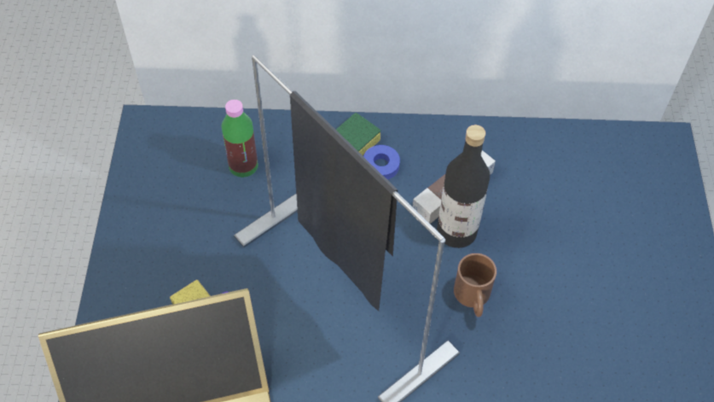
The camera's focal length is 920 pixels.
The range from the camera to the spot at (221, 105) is 2.11 meters.
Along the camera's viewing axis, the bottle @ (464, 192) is 1.55 meters out.
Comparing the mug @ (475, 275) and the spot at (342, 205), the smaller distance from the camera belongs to the spot at (342, 205).
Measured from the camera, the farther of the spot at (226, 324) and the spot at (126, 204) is the spot at (126, 204).
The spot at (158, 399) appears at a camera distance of 1.50 meters.
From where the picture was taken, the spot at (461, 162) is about 1.53 meters away.
